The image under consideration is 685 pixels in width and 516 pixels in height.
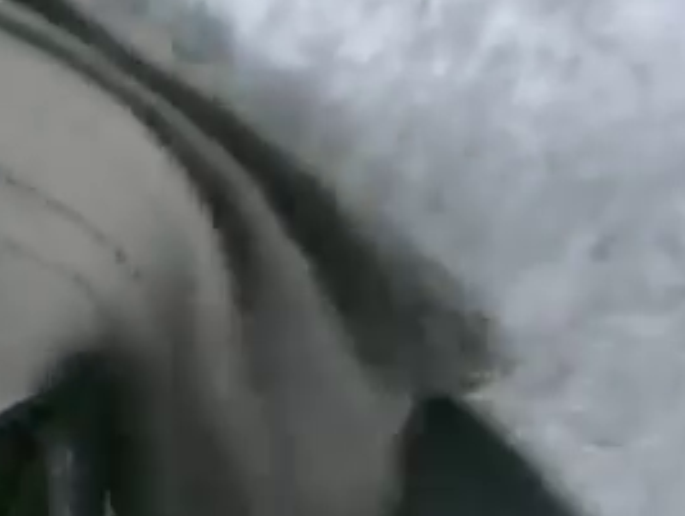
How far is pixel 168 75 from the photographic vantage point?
0.342 ft

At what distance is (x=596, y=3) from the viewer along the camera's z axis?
0.11 m

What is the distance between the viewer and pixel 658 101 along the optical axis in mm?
112

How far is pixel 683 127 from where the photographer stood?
0.373 feet

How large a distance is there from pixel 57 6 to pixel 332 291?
0.125 feet

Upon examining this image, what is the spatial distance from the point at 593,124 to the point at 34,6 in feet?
0.17

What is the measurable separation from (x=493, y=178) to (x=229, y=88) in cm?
2.7

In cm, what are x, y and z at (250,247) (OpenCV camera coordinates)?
(-0.9, -0.1, 11.1)

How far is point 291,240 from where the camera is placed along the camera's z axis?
0.366ft

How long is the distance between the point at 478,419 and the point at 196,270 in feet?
0.11

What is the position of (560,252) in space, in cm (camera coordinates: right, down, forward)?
(2.2, -0.1, 11.9)

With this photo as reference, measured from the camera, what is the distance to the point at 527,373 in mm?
126

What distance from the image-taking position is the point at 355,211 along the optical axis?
113mm

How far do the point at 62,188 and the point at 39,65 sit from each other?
0.01 meters

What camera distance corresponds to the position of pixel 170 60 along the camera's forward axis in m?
0.10

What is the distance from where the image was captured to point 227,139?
0.351 feet

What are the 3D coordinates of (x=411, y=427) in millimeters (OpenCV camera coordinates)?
(7, 17, 120)

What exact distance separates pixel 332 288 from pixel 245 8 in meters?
0.03
